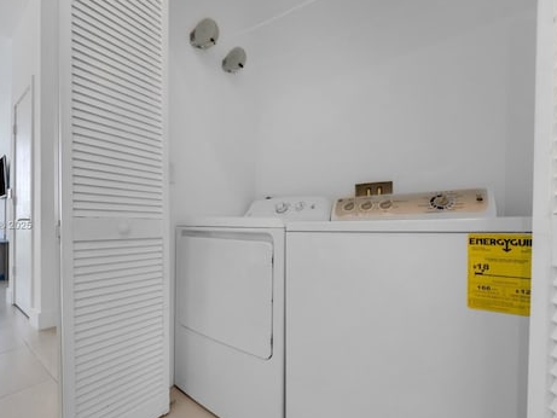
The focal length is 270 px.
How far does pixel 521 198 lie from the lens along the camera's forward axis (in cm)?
121

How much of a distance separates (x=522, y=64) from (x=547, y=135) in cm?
90

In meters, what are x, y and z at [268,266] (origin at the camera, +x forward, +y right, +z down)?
(1.09, -0.05, 0.24)

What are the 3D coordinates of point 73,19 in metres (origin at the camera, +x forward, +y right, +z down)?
(1.02, -0.79, -0.72)

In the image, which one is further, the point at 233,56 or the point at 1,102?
the point at 1,102

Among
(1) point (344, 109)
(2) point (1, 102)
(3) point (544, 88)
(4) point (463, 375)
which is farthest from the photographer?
(2) point (1, 102)

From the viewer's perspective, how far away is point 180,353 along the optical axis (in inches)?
55.6

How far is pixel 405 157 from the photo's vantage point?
1.48 meters

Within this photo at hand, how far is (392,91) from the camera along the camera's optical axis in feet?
5.04

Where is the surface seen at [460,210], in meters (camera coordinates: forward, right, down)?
(1.15, 0.75, 0.01)

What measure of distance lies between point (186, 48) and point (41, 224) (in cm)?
200

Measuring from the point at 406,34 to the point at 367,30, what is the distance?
0.73 feet

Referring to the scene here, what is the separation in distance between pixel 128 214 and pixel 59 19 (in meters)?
0.77

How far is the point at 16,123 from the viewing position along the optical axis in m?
2.93

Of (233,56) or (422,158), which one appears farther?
(233,56)

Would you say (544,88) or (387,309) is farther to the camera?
(387,309)

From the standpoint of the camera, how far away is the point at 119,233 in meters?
1.11

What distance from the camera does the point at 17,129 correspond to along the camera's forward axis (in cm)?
289

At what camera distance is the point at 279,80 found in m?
1.96

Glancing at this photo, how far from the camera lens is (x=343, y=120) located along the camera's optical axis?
1689mm

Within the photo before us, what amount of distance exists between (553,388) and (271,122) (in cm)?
186

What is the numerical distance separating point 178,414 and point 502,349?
4.53 ft

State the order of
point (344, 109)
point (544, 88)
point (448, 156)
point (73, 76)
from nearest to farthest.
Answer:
point (544, 88) < point (73, 76) < point (448, 156) < point (344, 109)
